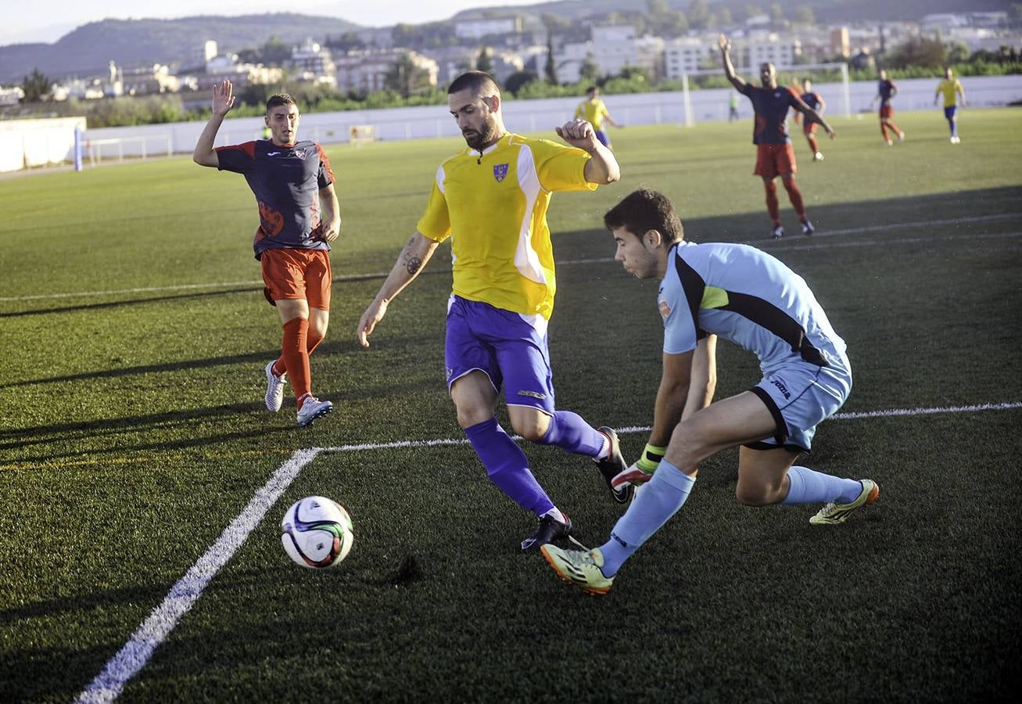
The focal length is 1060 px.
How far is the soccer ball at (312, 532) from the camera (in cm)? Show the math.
Edges: (317, 495), (317, 569)
Physical size ≈ 30.3 cm
Size in the image = 569 − 495 = 74 px
Distance from the camera = focal length × physical size ÷ size in the image = 1060 × 30.3 ÷ 74 = 434.0 cm
